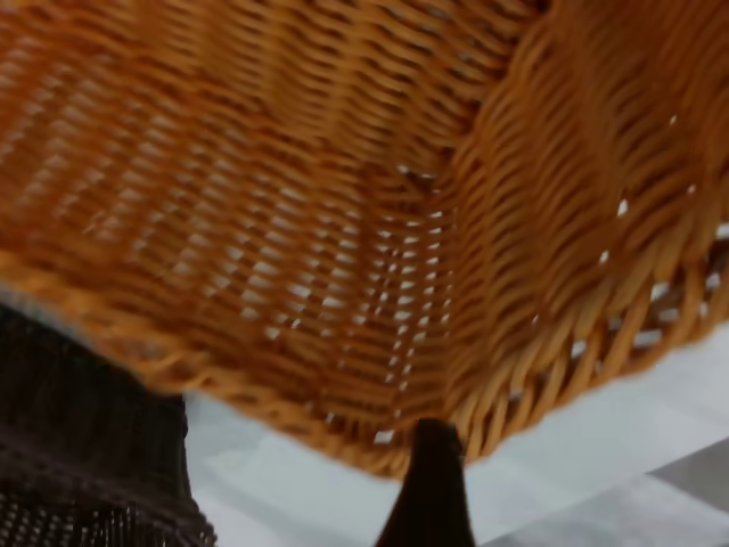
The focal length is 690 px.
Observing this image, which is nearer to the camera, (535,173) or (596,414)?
(535,173)

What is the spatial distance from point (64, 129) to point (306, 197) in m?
0.09

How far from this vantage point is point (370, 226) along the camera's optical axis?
0.25m

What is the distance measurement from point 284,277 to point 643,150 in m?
0.13

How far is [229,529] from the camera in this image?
27.41 inches

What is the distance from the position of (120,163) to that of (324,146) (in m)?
0.07

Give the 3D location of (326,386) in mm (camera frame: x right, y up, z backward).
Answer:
(-10, -35, -224)

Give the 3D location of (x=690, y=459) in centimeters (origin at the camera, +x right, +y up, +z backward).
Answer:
(15.7, -8.5, -33.0)

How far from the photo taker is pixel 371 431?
22.1 cm

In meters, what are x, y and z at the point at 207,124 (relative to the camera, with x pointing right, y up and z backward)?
(-0.056, 0.057, -0.257)

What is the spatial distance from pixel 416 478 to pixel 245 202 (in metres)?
0.17

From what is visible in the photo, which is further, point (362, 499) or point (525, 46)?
point (362, 499)

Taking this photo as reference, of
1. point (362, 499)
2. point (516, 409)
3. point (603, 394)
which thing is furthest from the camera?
point (362, 499)

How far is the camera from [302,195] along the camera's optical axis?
0.25 meters

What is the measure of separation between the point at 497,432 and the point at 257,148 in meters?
0.14

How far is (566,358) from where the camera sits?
15.0 centimetres

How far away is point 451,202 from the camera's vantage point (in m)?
0.23

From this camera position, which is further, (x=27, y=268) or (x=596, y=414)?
(x=596, y=414)

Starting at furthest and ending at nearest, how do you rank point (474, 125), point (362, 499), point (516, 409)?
point (362, 499) → point (474, 125) → point (516, 409)

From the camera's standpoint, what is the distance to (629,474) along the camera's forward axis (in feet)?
1.18

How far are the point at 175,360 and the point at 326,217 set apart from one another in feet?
0.24

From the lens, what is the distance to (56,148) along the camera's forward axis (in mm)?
249

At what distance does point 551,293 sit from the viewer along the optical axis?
160mm
